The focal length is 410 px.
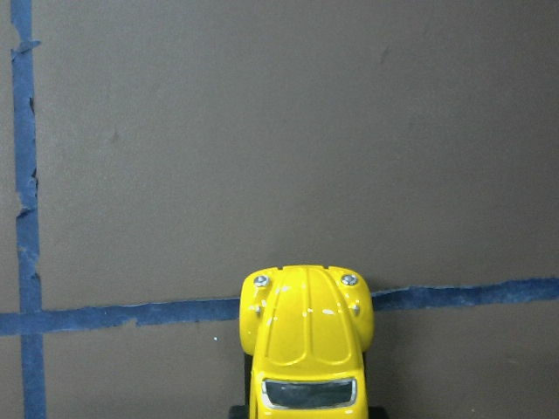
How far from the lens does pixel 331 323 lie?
0.125 m

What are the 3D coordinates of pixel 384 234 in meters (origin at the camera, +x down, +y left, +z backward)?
(0.010, -0.045, -0.173)

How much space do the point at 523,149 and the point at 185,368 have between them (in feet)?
0.563

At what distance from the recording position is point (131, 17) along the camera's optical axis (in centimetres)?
18.5

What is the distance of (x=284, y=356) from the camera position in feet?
0.405

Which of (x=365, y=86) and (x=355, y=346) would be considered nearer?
(x=355, y=346)

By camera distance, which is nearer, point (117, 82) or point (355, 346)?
point (355, 346)

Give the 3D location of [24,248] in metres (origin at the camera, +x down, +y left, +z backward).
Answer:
(0.016, 0.113, -0.180)

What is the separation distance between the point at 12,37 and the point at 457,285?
0.748ft

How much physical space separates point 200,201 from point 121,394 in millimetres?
90

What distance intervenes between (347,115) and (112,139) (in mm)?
105

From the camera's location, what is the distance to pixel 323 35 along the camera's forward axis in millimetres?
180

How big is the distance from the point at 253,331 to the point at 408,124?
0.109 meters

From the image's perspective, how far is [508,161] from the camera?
173mm

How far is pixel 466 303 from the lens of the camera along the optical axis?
6.68 inches

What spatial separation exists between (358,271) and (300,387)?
0.066 metres

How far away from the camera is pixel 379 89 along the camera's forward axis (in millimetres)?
177

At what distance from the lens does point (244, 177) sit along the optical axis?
0.178 m

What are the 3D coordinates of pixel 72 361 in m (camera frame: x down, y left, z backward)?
(0.065, 0.090, -0.176)

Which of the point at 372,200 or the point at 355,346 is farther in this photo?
the point at 372,200

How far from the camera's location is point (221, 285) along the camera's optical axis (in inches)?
6.89
